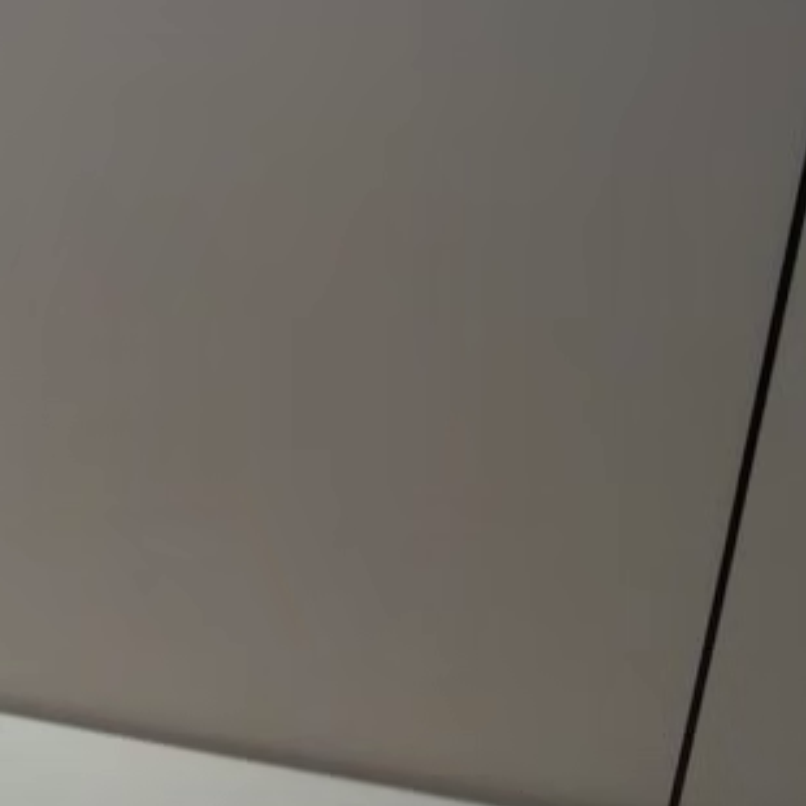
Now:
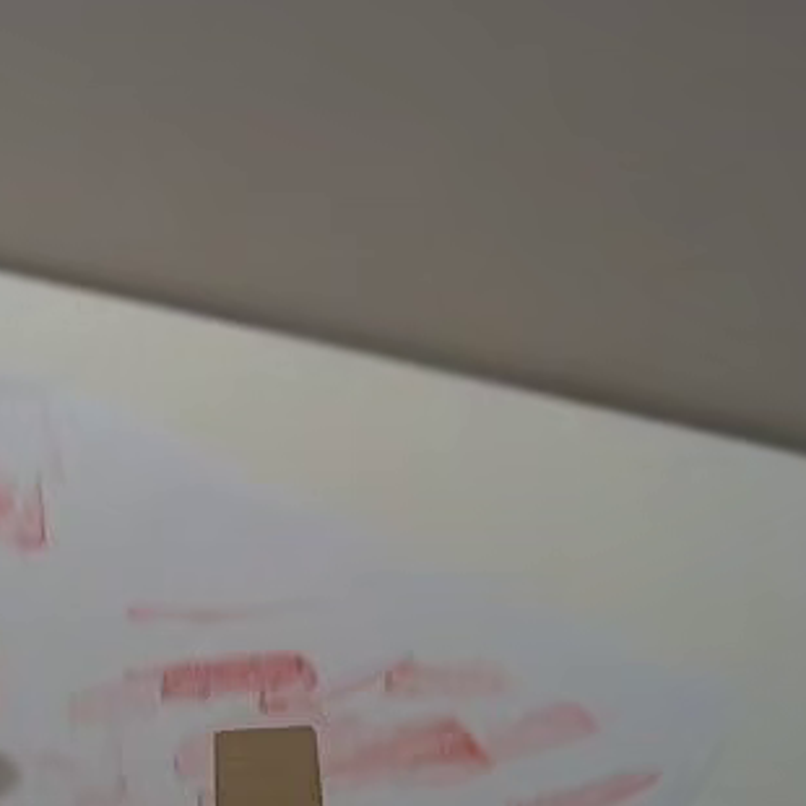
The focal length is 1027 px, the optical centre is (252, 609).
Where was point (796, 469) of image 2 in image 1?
[363, 791]
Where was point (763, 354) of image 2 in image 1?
[338, 714]
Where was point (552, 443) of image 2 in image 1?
[194, 787]
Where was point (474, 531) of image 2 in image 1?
out of view
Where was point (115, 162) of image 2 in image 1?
out of view
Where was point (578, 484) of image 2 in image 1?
out of view
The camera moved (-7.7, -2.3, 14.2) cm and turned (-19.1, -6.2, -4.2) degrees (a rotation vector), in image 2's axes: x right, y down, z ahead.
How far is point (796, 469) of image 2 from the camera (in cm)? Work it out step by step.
Same point in image 1: (363, 791)
Lens distortion: small
Corrected for the turn = (363, 791) rotated by (19.1, 6.2, 4.2) degrees = (476, 458)
Parallax in x = 476 − 796 = -320 px
Pixels from centre = 476 − 252 = 224 px
Depth = (focal length × move right − pixels from centre × move ahead) ÷ parallax = (1027 × (-7.7) − 224 × 14.2) ÷ (-320) = (-7907.9 − 3180.8) ÷ (-320) = -11088.7 ÷ (-320) = 34.7 cm
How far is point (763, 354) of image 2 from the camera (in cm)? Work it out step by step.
Same point in image 1: (338, 714)
Lens distortion: small
Corrected for the turn = (338, 714) rotated by (19.1, 6.2, 4.2) degrees = (460, 376)
Parallax in x = 460 − 763 = -303 px
Pixels from centre = 460 − 252 = 208 px
Depth = (focal length × move right − pixels from centre × move ahead) ÷ parallax = (1027 × (-7.7) − 208 × 14.2) ÷ (-303) = (-7907.9 − 2953.6) ÷ (-303) = -10861.5 ÷ (-303) = 35.8 cm
